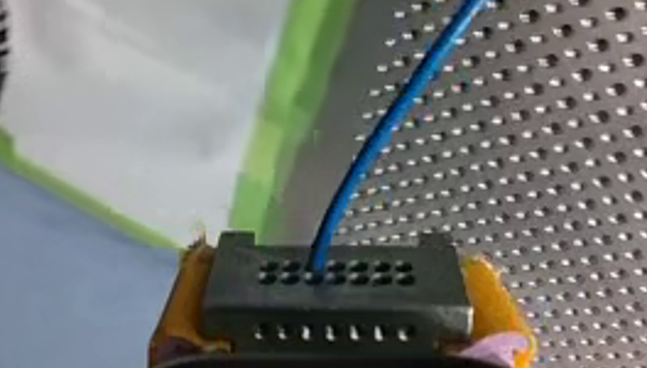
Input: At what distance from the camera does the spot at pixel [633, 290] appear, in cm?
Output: approx. 48.6 centimetres
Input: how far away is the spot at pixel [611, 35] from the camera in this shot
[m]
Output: approx. 0.394 metres
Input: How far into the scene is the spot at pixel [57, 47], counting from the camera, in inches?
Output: approx. 25.1 inches
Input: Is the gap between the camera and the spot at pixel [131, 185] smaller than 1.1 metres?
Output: yes
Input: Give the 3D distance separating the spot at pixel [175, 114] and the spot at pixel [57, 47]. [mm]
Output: approx. 136 millimetres
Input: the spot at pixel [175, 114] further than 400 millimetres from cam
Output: yes
